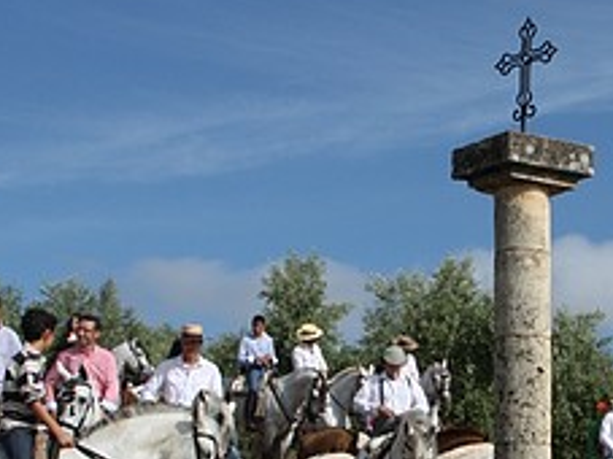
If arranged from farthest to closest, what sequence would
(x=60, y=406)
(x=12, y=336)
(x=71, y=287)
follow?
1. (x=71, y=287)
2. (x=12, y=336)
3. (x=60, y=406)

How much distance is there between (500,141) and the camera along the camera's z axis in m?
13.9

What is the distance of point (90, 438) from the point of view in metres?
12.4

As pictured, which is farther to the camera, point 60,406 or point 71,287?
point 71,287

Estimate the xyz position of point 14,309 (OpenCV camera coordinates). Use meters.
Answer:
(-7.04, 1.97, 41.07)

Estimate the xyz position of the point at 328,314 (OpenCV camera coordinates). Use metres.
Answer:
(0.56, 2.22, 43.03)

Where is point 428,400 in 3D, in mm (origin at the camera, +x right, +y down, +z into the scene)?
(1748, 2480, 23682)

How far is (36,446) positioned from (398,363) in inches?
425

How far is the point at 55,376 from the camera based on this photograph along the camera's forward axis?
1334cm

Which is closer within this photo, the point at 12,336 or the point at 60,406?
the point at 60,406

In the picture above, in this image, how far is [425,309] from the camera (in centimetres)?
4152

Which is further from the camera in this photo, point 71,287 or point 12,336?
point 71,287

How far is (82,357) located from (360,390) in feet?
26.5

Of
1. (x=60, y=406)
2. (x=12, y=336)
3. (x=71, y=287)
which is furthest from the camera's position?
(x=71, y=287)

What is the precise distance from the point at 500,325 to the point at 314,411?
9855mm

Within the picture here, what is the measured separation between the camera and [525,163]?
13.8 m

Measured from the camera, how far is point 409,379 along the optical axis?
2252 centimetres

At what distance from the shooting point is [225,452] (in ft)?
41.8

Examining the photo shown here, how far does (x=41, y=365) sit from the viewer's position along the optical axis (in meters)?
13.0

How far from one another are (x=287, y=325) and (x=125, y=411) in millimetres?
29401

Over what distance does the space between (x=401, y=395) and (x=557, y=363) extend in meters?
18.6

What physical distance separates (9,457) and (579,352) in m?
29.9

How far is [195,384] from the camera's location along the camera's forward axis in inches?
708
